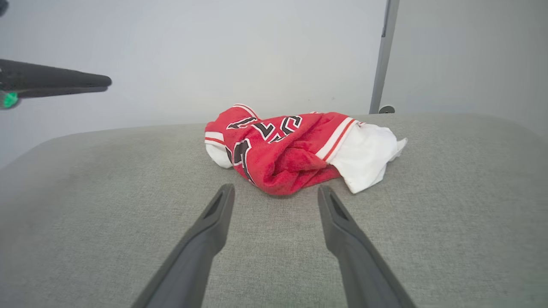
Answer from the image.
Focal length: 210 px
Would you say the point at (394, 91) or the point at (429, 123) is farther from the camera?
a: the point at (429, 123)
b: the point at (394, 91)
b

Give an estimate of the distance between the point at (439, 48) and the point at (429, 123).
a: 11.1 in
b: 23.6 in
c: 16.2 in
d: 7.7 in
a

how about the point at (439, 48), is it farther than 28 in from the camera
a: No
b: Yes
a

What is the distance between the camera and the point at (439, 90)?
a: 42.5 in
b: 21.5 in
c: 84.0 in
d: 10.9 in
b

